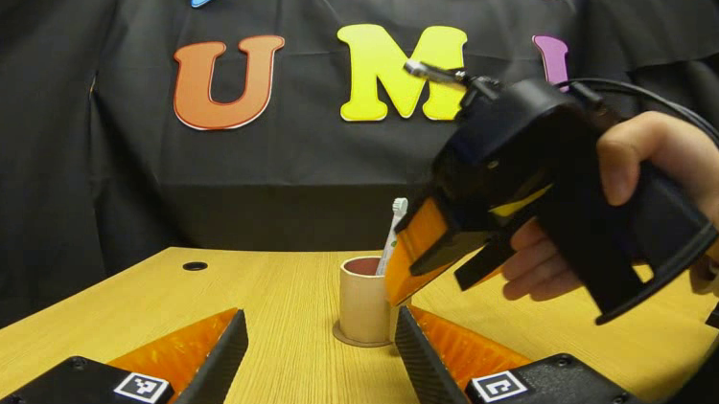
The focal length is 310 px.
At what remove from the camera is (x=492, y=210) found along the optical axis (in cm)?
13.5

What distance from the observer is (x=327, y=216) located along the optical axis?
2.447ft

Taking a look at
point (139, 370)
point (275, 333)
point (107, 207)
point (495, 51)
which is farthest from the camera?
point (495, 51)

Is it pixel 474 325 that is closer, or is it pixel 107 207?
pixel 474 325

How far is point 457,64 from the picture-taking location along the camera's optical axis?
734 mm

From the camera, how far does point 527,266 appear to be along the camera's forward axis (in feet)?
0.551

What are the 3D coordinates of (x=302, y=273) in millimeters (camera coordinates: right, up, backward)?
(-105, -154, -558)

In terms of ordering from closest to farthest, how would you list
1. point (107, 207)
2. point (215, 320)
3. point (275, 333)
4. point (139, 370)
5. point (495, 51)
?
point (139, 370) < point (215, 320) < point (275, 333) < point (107, 207) < point (495, 51)

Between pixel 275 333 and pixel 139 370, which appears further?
pixel 275 333

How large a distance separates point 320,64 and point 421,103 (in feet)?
0.917

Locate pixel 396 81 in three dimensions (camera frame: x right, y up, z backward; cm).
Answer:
(9.9, 34.2, -71.7)

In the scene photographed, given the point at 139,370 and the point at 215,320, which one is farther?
the point at 215,320

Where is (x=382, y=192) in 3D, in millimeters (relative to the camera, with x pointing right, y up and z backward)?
(55, 25, -737)

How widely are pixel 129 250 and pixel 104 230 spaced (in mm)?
95

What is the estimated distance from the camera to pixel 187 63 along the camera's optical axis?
2.083 feet

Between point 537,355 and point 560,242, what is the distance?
0.222m

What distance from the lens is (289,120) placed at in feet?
2.292

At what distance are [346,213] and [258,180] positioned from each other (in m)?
0.233

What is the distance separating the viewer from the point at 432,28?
0.718m

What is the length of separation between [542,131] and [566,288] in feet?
0.387

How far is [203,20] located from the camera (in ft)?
2.065

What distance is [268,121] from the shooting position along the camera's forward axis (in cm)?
69.1

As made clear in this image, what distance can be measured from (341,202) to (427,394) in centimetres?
65.3
